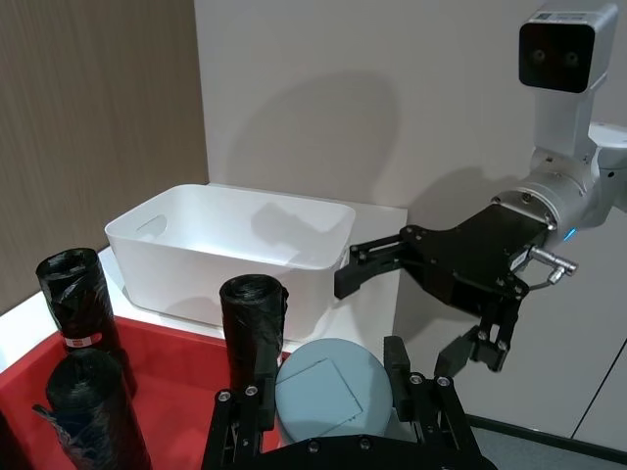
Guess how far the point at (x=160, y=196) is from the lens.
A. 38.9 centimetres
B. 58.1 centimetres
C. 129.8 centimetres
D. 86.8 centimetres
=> B
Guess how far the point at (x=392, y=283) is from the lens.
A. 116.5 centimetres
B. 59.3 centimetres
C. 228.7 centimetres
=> B
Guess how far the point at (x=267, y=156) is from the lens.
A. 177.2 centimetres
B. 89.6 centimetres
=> B
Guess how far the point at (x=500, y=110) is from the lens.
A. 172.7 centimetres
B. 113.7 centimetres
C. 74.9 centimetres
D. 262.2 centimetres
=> C
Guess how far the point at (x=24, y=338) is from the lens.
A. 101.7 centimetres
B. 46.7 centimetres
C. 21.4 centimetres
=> B
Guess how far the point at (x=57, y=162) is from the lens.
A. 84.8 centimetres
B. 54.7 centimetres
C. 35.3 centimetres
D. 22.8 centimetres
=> B
